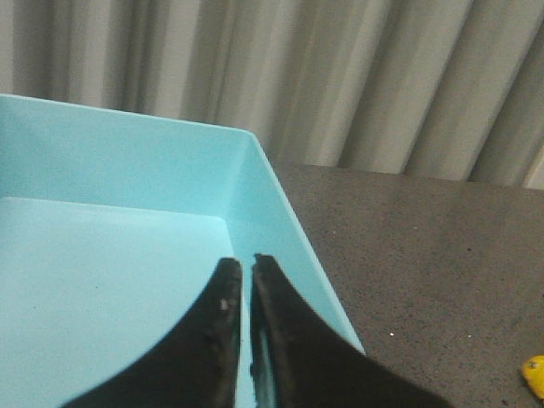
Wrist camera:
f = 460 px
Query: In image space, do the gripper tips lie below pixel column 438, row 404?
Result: no
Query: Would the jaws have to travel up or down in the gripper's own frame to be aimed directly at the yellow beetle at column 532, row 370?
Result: down
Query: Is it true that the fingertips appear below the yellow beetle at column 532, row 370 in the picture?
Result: no
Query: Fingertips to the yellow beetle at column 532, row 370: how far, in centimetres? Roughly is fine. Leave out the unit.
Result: 37
